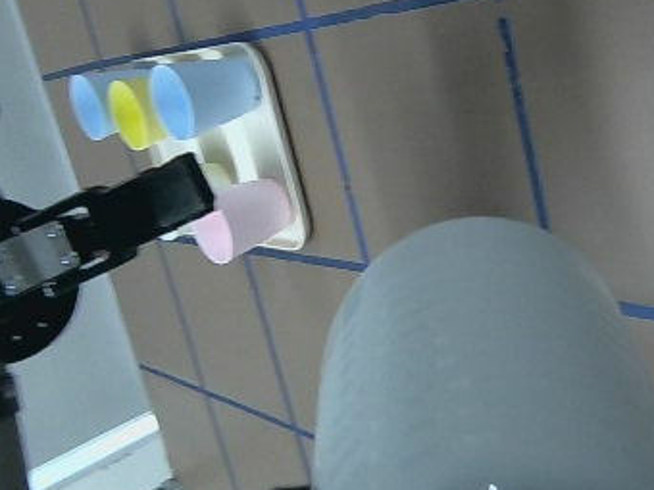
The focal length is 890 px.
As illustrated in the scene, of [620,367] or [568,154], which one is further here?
[568,154]

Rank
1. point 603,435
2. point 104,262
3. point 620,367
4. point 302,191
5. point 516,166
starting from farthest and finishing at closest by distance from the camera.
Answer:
point 302,191 > point 516,166 > point 104,262 > point 620,367 > point 603,435

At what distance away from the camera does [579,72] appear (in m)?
0.579

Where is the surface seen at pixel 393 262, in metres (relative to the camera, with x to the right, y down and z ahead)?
(0.013, 0.003, 0.179)

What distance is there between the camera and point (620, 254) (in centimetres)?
61.0

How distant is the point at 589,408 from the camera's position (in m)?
0.124

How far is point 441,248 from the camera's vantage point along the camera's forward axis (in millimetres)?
174

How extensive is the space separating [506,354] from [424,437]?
21mm

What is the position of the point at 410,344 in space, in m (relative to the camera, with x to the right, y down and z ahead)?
(0.014, 0.016, 0.147)

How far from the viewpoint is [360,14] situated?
743 millimetres

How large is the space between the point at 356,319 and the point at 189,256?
1048 millimetres

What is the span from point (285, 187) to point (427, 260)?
0.764m

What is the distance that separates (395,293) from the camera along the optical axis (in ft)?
0.546

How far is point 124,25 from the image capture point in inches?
43.58

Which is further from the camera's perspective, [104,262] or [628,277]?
[628,277]

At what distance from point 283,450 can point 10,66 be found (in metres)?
0.863

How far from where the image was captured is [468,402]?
0.414ft

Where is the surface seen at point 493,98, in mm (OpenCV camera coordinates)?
(123, -109, 654)

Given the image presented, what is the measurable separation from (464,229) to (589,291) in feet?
0.094

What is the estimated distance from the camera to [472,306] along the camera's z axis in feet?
0.492

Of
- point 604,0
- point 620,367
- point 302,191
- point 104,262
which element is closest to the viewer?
point 620,367

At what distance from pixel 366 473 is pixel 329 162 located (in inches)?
29.27

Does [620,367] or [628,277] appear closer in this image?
[620,367]
